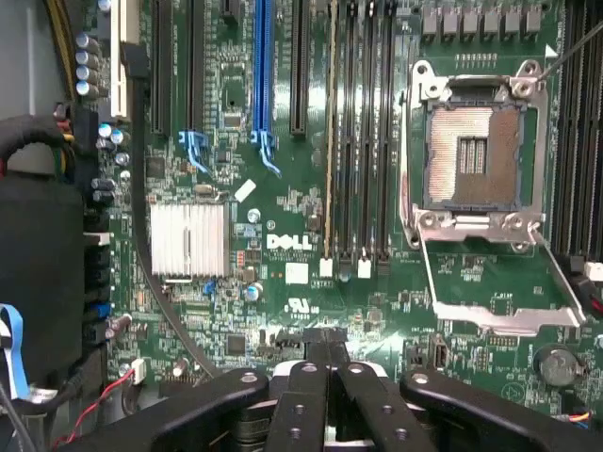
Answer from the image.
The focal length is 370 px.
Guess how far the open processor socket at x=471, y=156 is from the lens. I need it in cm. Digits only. 20.2
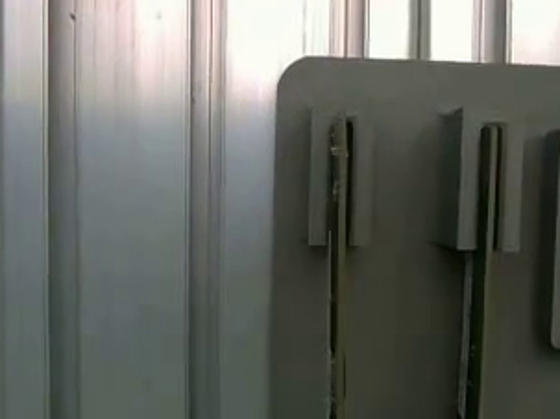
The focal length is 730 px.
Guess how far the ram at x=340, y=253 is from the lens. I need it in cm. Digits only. 17.9
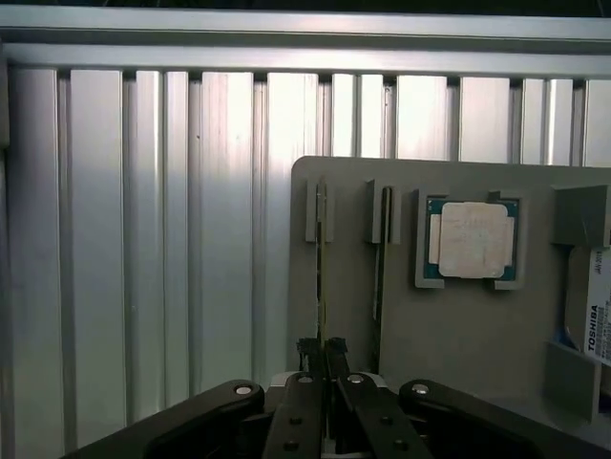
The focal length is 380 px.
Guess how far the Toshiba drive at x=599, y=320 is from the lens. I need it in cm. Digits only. 19.9
